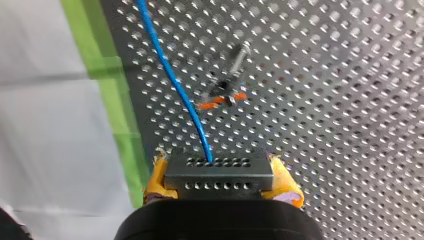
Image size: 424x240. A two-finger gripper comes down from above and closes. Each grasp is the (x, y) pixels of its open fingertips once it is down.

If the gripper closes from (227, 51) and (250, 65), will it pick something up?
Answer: Yes

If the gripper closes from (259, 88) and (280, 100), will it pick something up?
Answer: No

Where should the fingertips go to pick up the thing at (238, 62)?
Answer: [[228, 52], [249, 65]]

